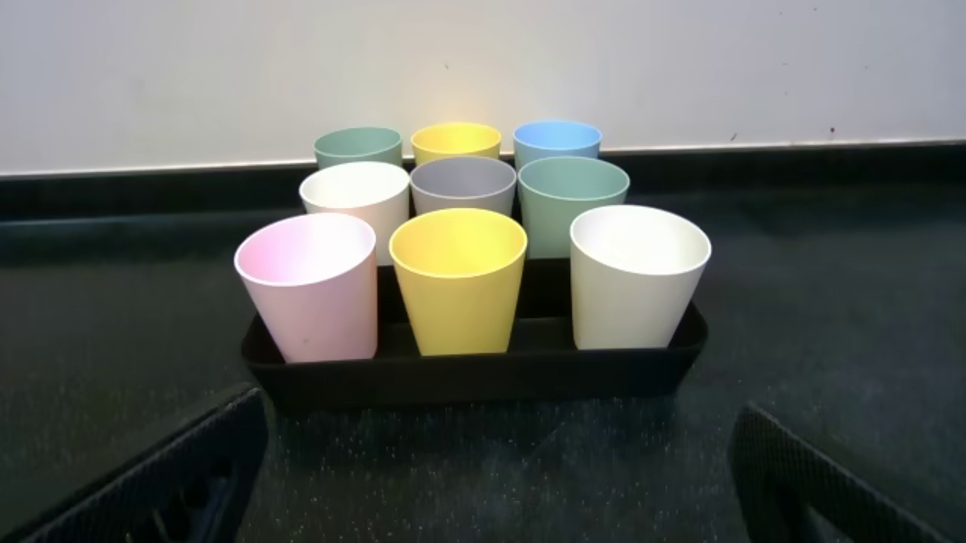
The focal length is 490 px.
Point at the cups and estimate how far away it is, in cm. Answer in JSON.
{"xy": [458, 279], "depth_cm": 23.8}
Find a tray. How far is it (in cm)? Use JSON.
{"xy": [476, 370], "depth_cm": 27.1}
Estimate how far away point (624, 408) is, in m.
0.286
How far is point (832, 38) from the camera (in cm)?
45.6
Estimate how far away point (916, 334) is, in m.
0.336
